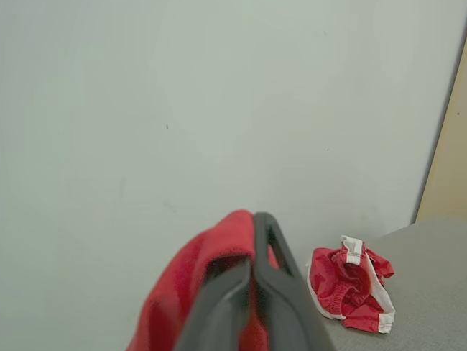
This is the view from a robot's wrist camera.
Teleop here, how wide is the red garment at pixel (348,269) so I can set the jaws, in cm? 12.2 cm
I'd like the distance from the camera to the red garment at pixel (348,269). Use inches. 22.8 in
